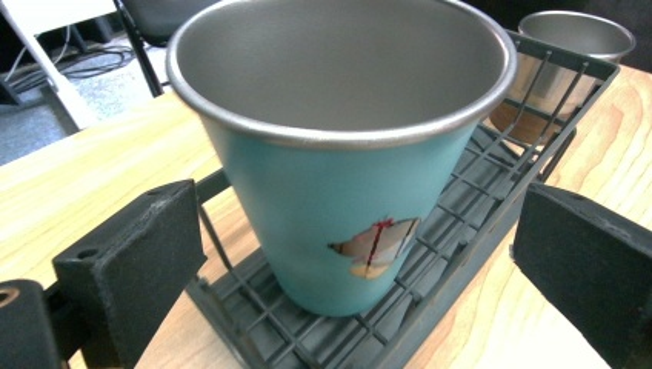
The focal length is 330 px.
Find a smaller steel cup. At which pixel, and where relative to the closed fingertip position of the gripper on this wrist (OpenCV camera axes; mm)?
(574, 39), offset (196, -126, 161)

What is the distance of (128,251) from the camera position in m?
0.06

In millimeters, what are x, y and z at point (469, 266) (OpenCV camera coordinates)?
(86, 49, 197)

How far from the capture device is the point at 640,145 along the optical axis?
286mm

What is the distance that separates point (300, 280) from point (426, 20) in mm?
99

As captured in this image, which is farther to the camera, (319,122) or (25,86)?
(25,86)

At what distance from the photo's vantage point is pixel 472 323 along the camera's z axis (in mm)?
191

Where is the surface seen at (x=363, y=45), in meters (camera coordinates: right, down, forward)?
(0.014, -0.050, 0.120)

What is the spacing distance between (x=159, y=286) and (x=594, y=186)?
1.008 ft

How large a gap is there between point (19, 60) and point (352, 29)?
205.1 centimetres

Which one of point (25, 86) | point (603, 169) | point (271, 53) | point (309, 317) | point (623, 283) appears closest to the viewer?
point (623, 283)

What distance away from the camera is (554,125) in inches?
8.77

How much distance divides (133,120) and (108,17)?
6.003ft

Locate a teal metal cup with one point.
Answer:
(339,214)

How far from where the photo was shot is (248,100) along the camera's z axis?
11.7 centimetres

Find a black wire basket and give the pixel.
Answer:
(492, 231)

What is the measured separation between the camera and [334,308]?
0.14 metres

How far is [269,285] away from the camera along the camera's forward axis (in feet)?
0.56

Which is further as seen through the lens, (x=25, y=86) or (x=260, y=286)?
(x=25, y=86)

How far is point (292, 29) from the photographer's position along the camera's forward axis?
0.12 metres
